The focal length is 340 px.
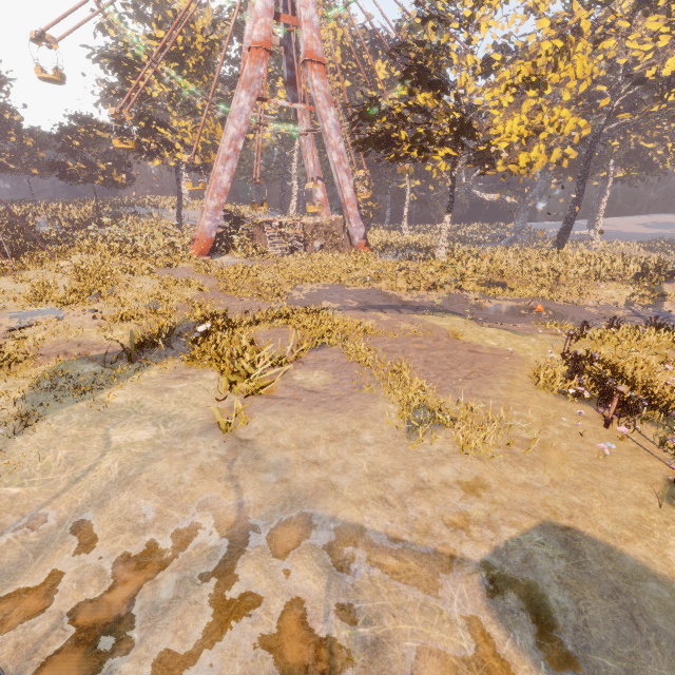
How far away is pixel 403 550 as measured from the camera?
4.22 m

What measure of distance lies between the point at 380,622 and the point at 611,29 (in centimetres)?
3504

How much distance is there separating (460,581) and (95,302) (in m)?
15.8

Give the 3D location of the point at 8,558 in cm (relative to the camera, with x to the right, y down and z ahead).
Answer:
(-376, 253, 387)

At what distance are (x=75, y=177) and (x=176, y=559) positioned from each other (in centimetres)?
4938

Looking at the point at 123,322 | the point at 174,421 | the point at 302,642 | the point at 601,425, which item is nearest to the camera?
the point at 302,642

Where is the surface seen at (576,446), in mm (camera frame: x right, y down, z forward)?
(4501, 2057, 6359)

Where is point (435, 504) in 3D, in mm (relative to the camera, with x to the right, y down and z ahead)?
(1417, 2428, 4902)

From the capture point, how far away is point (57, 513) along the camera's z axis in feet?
14.6

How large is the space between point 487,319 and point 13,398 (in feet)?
55.8

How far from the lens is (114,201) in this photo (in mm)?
54000

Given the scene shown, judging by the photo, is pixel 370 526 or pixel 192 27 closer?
pixel 370 526

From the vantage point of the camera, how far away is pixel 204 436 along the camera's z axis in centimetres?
595

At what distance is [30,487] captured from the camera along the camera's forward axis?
4730 millimetres

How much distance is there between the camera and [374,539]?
14.2 ft

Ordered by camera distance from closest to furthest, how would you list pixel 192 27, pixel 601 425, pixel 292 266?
1. pixel 601 425
2. pixel 292 266
3. pixel 192 27

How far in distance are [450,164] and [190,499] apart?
2575cm

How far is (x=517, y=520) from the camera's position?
4742 millimetres

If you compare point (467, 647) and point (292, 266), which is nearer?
point (467, 647)

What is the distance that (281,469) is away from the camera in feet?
17.7

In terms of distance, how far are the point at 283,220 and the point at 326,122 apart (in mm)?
8844

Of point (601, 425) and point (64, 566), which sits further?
point (601, 425)

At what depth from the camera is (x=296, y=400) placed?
7266 millimetres
